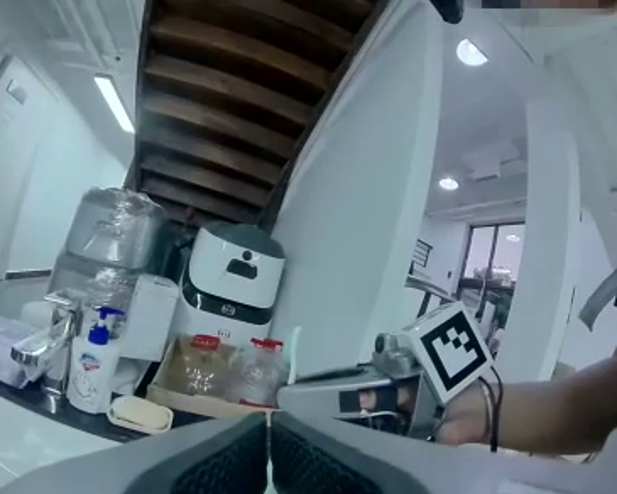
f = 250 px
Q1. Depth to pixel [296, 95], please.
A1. It's 1.71 m away.

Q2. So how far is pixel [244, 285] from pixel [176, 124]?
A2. About 1.45 m.

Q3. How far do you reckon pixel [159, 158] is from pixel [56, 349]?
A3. Roughly 2.22 m in a straight line.

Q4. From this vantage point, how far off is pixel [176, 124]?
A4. Estimated at 1.80 m.

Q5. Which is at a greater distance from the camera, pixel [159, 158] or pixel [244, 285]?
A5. pixel [159, 158]

